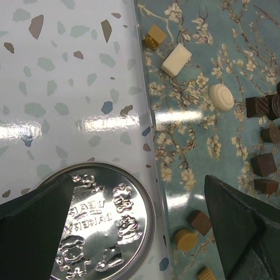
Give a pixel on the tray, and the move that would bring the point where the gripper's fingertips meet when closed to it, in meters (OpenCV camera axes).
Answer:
(193, 134), offset (0.068, -0.033, 0.133)

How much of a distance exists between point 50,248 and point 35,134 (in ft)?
0.489

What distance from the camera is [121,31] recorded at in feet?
0.884

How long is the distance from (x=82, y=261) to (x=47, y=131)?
0.143 meters

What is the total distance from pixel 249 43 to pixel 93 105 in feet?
0.777

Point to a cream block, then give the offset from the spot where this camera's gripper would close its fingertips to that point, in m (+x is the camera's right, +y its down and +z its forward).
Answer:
(176, 60), offset (0.044, -0.118, 0.115)

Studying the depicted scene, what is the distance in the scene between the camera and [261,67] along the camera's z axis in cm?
31.7

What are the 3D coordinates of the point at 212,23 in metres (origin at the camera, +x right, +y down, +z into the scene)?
(0.097, -0.156, 0.300)

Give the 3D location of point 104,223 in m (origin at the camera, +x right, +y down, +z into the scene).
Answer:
(-0.038, 0.091, 0.248)

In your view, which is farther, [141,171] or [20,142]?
[141,171]

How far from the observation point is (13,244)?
84 millimetres

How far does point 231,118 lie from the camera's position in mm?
297

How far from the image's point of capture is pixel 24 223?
0.091 metres

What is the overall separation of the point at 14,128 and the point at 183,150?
185 millimetres

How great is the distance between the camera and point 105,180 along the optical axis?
0.250 meters

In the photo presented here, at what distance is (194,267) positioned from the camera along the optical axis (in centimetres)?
27.2

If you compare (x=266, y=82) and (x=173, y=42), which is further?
(x=266, y=82)

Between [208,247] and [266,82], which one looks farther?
[266,82]

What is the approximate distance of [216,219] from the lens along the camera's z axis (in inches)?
4.76
